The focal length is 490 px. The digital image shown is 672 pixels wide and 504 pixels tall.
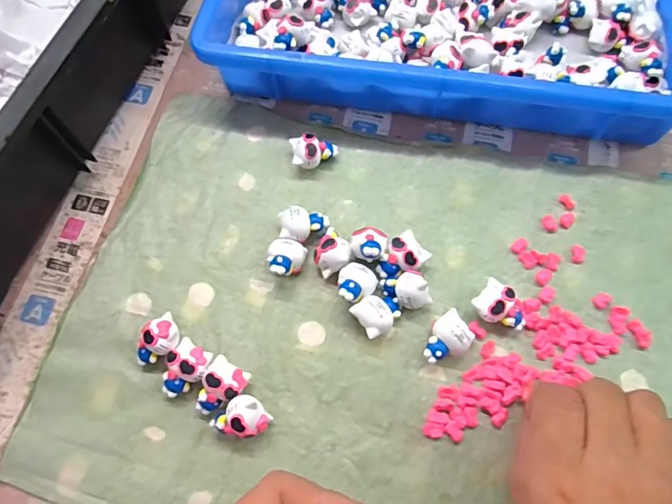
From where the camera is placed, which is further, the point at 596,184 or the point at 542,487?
the point at 596,184

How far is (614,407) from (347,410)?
0.482ft

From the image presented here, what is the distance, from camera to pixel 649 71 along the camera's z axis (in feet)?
1.175

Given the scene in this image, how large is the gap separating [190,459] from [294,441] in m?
0.064

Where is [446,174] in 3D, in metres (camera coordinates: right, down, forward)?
(0.083, -0.058, 0.366)

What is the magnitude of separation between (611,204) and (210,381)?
0.303 meters

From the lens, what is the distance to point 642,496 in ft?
0.711

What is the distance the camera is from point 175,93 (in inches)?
15.92

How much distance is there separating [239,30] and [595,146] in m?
0.297

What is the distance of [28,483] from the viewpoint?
0.297 m

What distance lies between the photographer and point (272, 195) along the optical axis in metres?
0.367

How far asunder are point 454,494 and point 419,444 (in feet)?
0.109

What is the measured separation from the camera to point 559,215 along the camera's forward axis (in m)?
0.353

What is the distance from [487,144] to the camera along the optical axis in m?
0.380

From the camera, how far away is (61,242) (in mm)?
359

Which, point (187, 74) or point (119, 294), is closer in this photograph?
point (119, 294)

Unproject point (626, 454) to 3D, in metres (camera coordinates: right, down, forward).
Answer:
(0.136, 0.095, 0.228)

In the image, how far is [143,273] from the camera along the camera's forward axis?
0.346 m

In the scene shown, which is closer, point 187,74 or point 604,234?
point 604,234

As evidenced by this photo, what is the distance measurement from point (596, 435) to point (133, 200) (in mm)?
334

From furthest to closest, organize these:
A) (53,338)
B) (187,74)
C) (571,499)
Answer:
(187,74)
(53,338)
(571,499)

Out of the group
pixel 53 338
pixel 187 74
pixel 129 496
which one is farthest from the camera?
pixel 187 74

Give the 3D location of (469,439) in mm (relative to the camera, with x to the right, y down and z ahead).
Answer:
(82, 115, 299)
